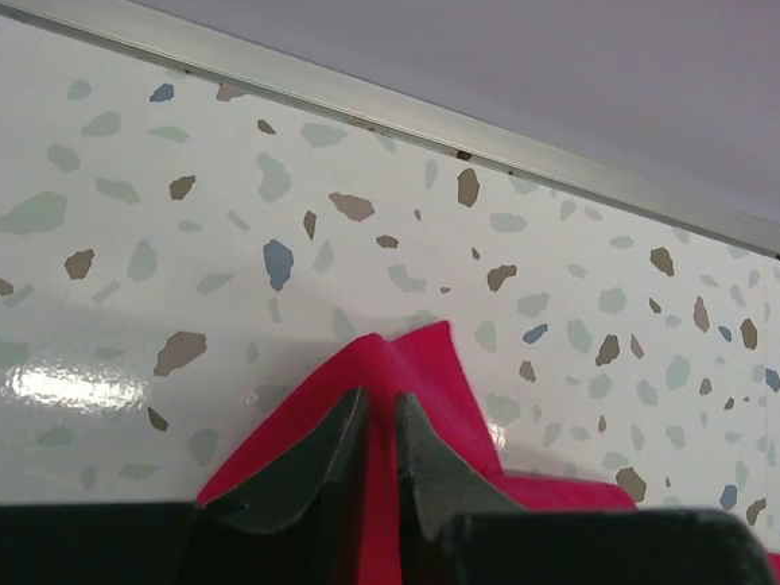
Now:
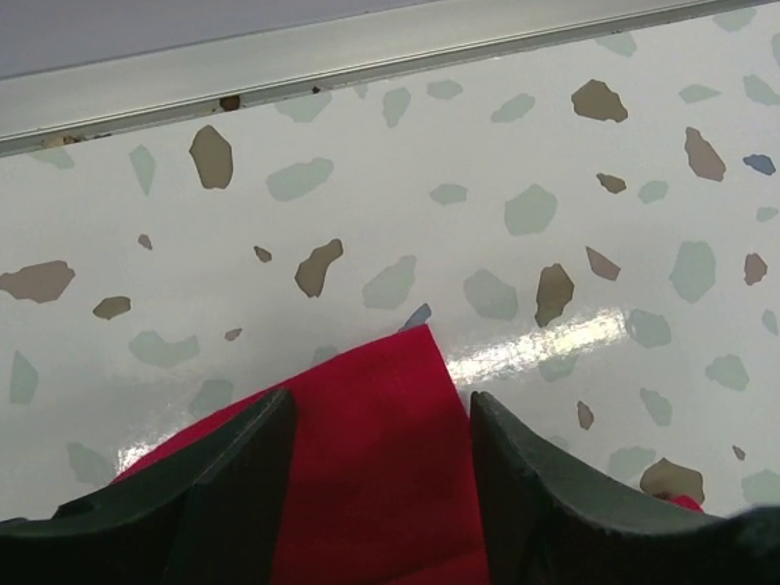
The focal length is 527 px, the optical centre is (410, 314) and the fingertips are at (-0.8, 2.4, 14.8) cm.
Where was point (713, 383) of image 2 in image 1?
[667, 438]
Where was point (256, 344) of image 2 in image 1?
[455, 301]
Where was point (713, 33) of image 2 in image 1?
[725, 254]
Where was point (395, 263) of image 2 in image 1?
[538, 294]
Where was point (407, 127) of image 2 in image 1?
[569, 224]
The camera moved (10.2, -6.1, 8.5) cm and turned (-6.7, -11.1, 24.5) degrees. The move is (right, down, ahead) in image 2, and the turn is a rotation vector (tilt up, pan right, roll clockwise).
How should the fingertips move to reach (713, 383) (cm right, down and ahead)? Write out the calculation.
Match in image 1: (667, 438)
Lens distortion: small
Without the rotation = (667, 438) rotated by (6.7, 11.1, -24.5) degrees = (823, 234)
Disparity in y = 234 − 383 = -149 px
Pixels from centre = 234 − 314 = -80 px
Depth = (focal length × move down − pixels from centre × move ahead) ÷ disparity = (527 × (-6.1) − (-80) × 8.5) ÷ (-149) = (-3214.7 − (-680)) ÷ (-149) = -2534.7 ÷ (-149) = 17.0 cm
Right of the camera = (x − centre x) × depth ÷ focal length = (713 − 410) × 17.0 ÷ 527 = 9.8 cm
Down from the camera = (y − centre y) × depth ÷ focal length = (383 − 314) × 17.0 ÷ 527 = 2.2 cm
Offset = (right, down, depth) − fingertips = (9.8, 2.2, 17.0) − (-0.8, 2.4, 14.8) = (10.6, -0.2, 2.2) cm
If I closed now, would that point be between the fingertips? no
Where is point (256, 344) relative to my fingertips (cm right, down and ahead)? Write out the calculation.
Match in image 1: (455, 301)
Lens distortion: small
Without the rotation = (455, 301) rotated by (6.7, 11.1, -24.5) degrees = (536, 198)
Disparity in x = 536 − 256 = 280 px
Pixels from centre = 536 − 410 = 126 px
Depth = (focal length × move right − pixels from centre × move ahead) ÷ disparity = (527 × 10.2 − 126 × 8.5) ÷ 280 = (5375.4 − 1071) ÷ 280 = 4304.4 ÷ 280 = 15.4 cm
Right of the camera = (x − centre x) × depth ÷ focal length = (256 − 410) × 15.4 ÷ 527 = -4.5 cm
Down from the camera = (y − centre y) × depth ÷ focal length = (344 − 314) × 15.4 ÷ 527 = 0.9 cm
Offset = (right, down, depth) − fingertips = (-4.5, 0.9, 15.4) − (-0.8, 2.4, 14.8) = (-3.7, -1.5, 0.6) cm
If I closed now, would that point be between the fingertips? no
